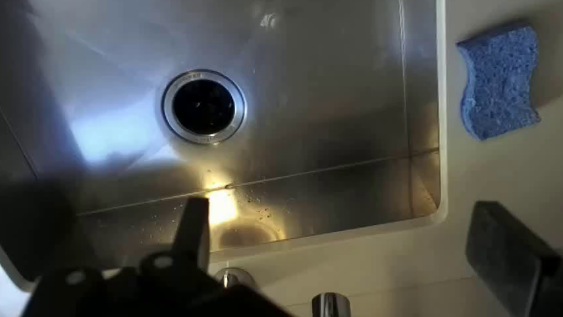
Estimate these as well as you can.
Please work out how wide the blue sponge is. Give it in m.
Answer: 0.062
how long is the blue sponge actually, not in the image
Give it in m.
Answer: 0.111
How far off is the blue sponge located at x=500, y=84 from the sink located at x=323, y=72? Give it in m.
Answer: 0.246
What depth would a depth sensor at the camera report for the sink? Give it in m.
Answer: 0.668
